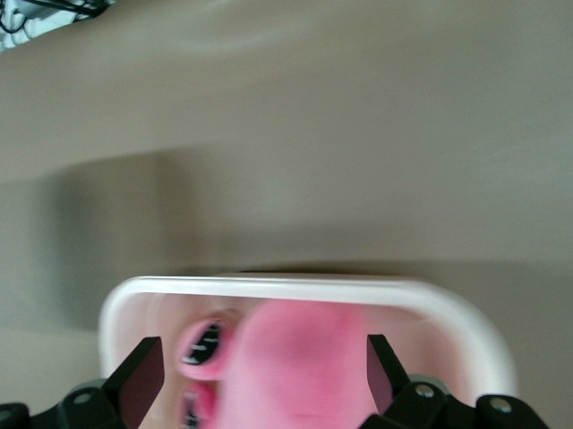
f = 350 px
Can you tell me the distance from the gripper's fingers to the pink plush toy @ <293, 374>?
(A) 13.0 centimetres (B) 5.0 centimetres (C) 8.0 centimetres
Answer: A
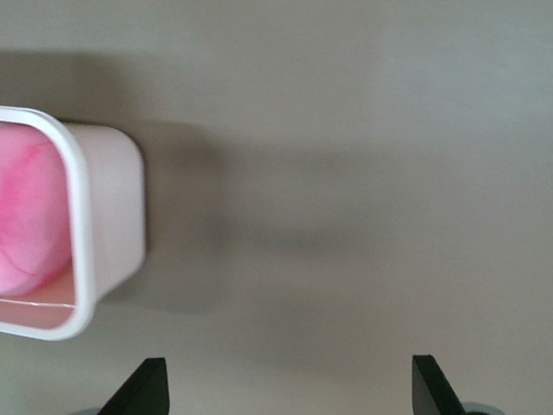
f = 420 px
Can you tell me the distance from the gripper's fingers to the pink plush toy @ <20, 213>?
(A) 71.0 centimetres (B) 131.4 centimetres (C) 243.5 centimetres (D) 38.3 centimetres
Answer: D
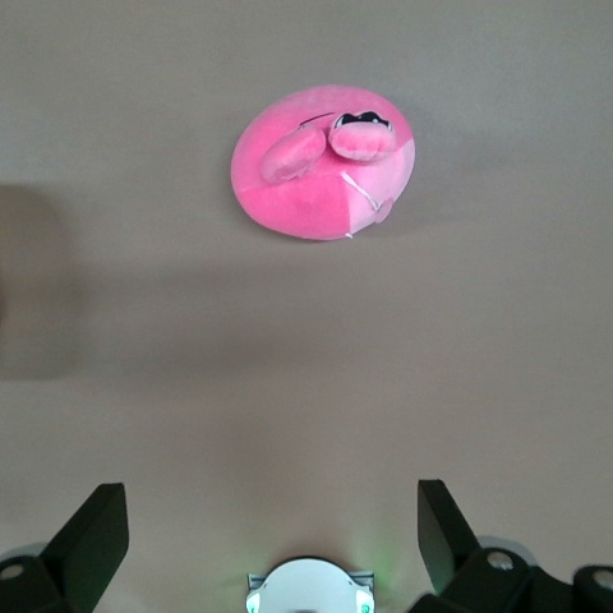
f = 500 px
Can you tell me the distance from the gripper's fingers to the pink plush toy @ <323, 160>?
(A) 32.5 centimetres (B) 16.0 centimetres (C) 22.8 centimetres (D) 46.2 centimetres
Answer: A
